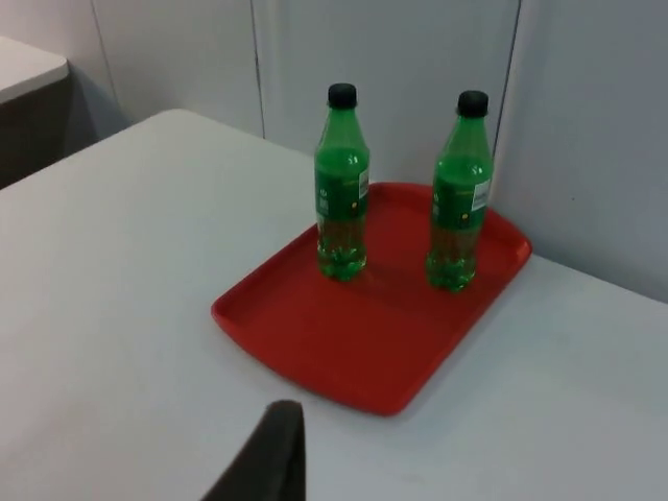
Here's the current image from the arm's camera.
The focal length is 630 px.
To fit around the bottle at (341,153), the fingers should spread 0.06 m.
The span of the black cap at (474,101) from edge to edge is 0.03 m.
